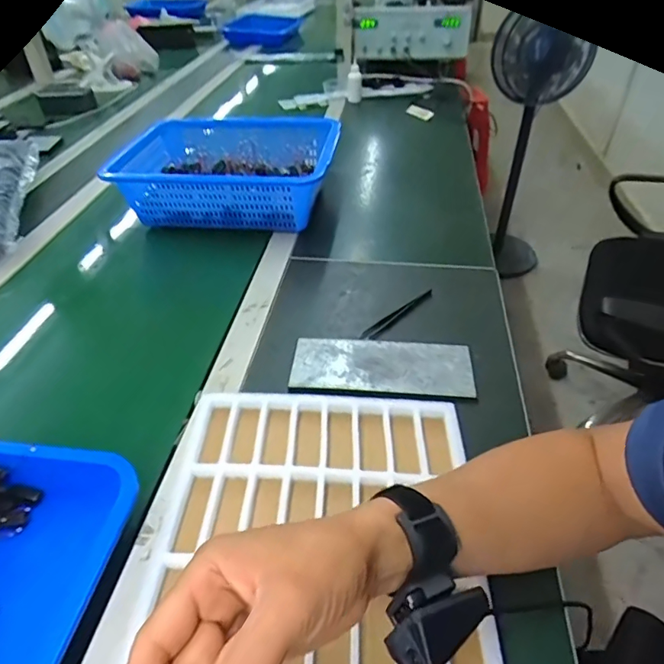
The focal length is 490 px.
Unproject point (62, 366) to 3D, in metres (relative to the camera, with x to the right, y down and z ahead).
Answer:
(-0.503, 0.065, 0.913)

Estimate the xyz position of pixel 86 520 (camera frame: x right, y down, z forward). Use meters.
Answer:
(-0.206, 0.158, 0.410)

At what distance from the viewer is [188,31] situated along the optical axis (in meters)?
1.504

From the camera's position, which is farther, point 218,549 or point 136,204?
point 136,204

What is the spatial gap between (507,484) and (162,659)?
9.21 inches

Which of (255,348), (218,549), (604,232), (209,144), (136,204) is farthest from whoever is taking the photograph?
(604,232)

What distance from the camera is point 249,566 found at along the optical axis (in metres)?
0.248

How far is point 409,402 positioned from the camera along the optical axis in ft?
1.574

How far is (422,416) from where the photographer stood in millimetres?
480

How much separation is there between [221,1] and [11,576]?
2.207 m

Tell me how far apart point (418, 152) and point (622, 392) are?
960 millimetres

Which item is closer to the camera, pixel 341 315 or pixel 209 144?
pixel 341 315

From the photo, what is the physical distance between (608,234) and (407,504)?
2371 millimetres

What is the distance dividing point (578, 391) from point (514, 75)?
3.003 feet

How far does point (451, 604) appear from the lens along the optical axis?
0.942 ft

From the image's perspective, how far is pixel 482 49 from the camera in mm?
1229

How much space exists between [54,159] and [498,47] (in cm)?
96.9

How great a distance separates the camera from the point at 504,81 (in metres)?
1.218

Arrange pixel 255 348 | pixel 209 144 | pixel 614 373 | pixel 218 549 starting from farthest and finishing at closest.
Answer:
pixel 614 373 > pixel 209 144 > pixel 255 348 > pixel 218 549

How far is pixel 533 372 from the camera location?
1527 millimetres

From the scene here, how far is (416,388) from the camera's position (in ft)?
1.699

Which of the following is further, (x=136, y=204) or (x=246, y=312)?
(x=136, y=204)

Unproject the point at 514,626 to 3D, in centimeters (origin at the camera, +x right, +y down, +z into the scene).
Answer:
(12.5, 20.1, 33.3)
